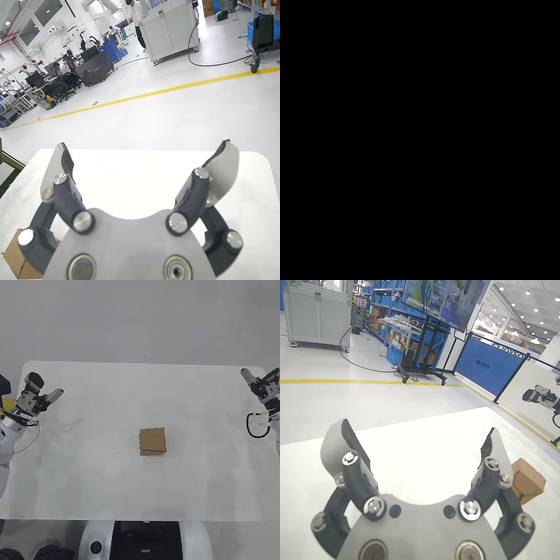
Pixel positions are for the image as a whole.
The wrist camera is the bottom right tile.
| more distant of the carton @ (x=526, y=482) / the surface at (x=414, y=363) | The surface at (x=414, y=363). |
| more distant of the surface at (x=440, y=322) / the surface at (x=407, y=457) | The surface at (x=440, y=322). |
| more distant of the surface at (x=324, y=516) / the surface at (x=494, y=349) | The surface at (x=494, y=349). |
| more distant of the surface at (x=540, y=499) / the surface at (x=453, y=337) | The surface at (x=453, y=337). |
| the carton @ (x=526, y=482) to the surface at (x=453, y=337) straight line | 334 cm. |
